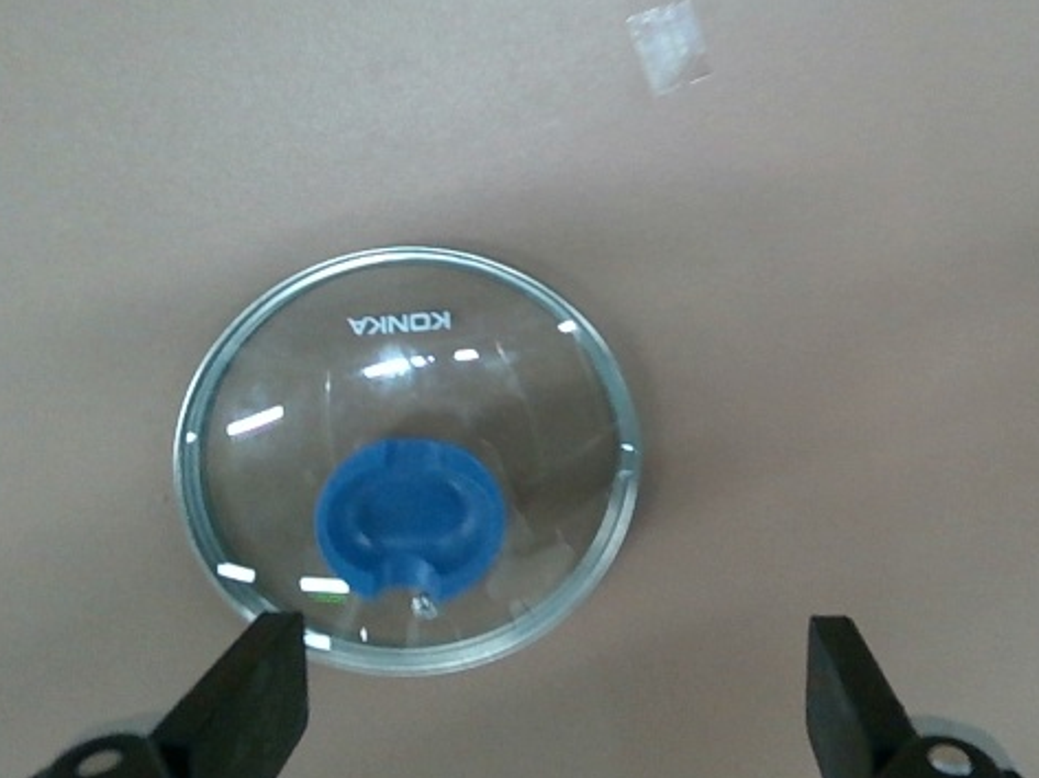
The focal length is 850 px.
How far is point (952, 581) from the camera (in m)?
0.380
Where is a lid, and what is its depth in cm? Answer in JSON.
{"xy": [405, 442], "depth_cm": 29.1}
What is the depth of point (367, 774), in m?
0.352
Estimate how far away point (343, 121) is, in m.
0.301
